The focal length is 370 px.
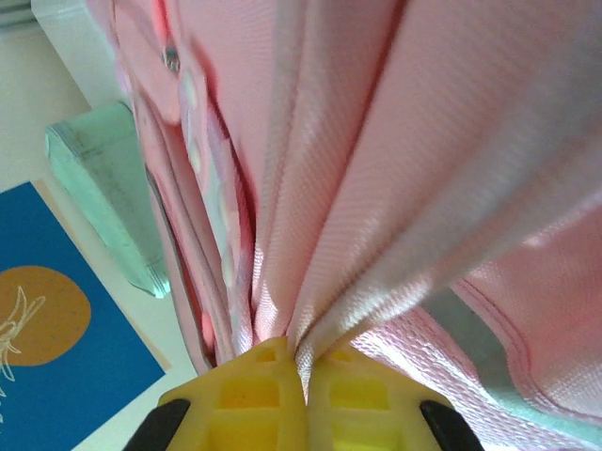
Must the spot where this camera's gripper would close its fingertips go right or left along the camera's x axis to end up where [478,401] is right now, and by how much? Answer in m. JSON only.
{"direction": "right", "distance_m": 0.054}

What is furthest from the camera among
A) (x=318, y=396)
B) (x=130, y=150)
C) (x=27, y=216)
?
(x=27, y=216)

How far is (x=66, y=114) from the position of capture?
614 mm

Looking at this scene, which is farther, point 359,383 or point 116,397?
point 116,397

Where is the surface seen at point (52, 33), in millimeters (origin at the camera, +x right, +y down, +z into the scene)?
(-359, -280, 532)

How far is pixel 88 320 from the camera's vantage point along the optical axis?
625 millimetres

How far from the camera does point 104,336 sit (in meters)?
0.64

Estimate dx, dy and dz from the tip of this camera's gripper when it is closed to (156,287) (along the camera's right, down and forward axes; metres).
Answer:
(-0.188, 0.048, 0.390)

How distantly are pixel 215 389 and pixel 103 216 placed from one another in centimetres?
48.7

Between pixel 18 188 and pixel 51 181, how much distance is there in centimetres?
4.5

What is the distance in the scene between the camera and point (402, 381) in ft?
0.23

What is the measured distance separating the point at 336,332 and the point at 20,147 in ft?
2.26

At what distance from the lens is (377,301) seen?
70mm

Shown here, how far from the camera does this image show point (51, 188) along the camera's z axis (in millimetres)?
600

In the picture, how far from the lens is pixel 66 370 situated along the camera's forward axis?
603mm

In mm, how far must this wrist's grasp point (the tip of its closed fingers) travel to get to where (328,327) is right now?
23

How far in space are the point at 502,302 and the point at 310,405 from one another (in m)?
0.06

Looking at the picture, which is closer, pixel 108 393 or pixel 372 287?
pixel 372 287

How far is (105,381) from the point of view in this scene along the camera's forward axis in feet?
2.09

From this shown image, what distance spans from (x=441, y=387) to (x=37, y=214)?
667 millimetres

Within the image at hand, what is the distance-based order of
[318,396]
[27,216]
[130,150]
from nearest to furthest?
1. [318,396]
2. [130,150]
3. [27,216]

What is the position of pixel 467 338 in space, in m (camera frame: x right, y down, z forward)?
(0.049, 0.033, 0.107)

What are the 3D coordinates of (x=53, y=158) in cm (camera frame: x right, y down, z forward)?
(-34.6, -9.5, 51.5)

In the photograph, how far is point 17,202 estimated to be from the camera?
57.4cm

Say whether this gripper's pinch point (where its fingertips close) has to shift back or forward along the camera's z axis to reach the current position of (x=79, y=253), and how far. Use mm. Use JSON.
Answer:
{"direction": "forward", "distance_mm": 527}

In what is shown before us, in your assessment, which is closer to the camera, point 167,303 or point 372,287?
point 372,287

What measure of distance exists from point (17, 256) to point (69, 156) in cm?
25.6
